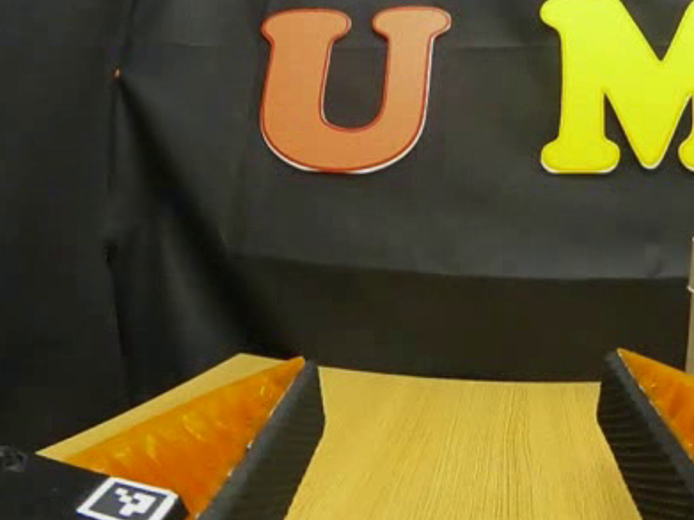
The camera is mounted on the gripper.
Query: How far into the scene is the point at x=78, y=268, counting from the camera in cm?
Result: 85.6 cm
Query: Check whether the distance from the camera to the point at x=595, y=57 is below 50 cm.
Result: No
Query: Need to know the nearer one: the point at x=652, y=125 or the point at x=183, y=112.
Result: The point at x=652, y=125
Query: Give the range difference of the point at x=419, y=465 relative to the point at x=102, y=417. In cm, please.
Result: -37.5 cm
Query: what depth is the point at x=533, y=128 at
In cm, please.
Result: 75.8 cm
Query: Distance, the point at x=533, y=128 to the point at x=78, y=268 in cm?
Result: 75.1 cm
